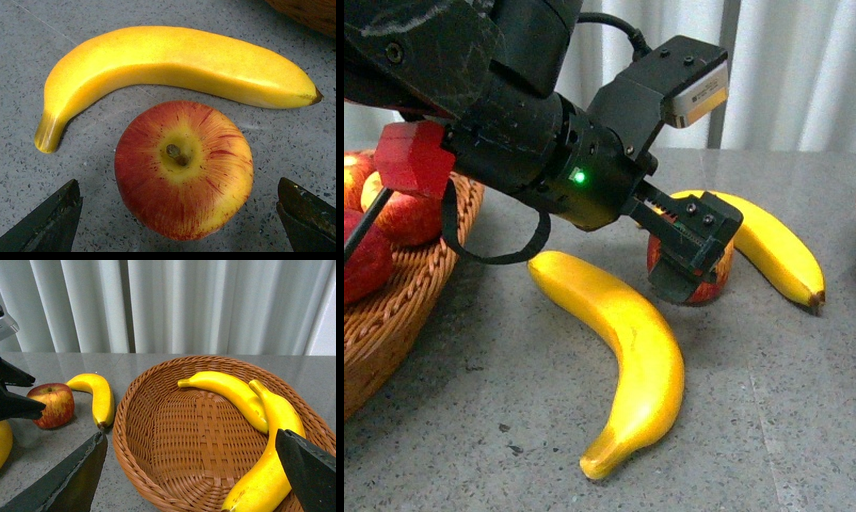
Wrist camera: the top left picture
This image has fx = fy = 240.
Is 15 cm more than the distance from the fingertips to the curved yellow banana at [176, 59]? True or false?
true
